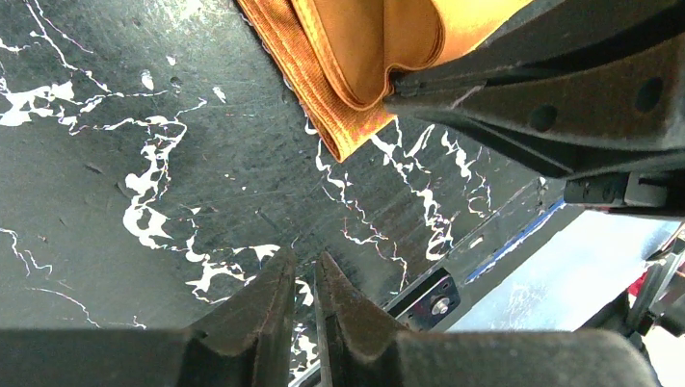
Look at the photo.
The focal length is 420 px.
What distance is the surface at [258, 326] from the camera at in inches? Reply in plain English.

Looks like 3.0 inches.

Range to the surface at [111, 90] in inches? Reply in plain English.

Looks like 5.6 inches.

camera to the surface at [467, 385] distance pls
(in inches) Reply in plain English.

The surface at [467, 385] sits about 1.2 inches away.

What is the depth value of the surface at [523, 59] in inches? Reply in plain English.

Its depth is about 5.2 inches.

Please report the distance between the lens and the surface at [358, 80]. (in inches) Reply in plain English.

Looks like 7.5 inches.

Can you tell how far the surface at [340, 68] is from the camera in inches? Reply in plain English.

I'd estimate 7.2 inches.

